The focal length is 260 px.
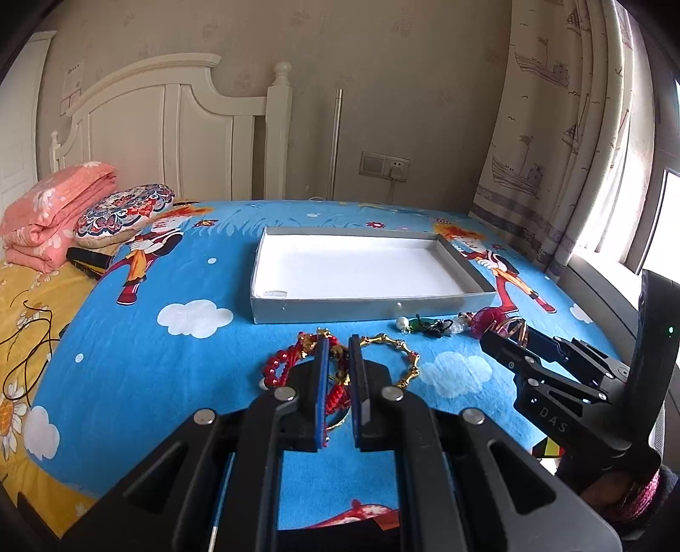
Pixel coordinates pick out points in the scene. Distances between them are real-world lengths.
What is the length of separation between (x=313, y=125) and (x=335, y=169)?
192 millimetres

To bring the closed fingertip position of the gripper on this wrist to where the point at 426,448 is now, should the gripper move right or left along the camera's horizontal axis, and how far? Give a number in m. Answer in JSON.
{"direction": "right", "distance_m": 0.022}

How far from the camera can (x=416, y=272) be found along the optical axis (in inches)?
14.47

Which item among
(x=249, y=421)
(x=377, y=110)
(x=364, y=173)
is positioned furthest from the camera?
(x=364, y=173)

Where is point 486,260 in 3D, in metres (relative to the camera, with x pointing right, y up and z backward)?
(0.282, 0.036, -0.446)

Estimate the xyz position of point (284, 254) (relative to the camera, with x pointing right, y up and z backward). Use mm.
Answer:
(-76, 34, -361)

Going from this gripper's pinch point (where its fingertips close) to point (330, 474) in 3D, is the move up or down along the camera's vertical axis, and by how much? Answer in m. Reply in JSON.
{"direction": "down", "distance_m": 0.096}

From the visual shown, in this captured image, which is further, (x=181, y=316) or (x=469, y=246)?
(x=469, y=246)

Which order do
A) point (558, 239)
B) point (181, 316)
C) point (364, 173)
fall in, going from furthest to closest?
point (364, 173) > point (558, 239) > point (181, 316)

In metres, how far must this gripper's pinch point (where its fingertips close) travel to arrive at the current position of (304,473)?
0.097

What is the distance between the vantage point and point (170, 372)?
0.608ft

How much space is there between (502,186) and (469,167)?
307mm

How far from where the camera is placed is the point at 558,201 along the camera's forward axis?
0.434 metres

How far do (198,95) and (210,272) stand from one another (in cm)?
82.3

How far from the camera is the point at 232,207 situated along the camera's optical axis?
1.635 ft

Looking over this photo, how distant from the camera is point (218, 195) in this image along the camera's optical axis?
0.887 meters

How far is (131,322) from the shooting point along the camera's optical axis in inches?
8.71

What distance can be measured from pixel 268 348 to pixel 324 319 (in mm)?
64

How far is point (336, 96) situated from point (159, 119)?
2.295ft

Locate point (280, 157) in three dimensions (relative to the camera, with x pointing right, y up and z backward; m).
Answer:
(-0.198, 0.410, -0.800)

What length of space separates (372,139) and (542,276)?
696 mm

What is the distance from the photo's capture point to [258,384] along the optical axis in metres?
0.195

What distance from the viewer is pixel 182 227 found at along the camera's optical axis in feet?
1.355

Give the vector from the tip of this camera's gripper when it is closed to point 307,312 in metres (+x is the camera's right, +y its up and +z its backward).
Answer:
(-0.030, 0.002, -0.123)

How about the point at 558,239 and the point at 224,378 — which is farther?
the point at 558,239

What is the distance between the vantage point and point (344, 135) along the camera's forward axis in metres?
0.815

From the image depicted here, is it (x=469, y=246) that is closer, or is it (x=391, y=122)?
(x=469, y=246)
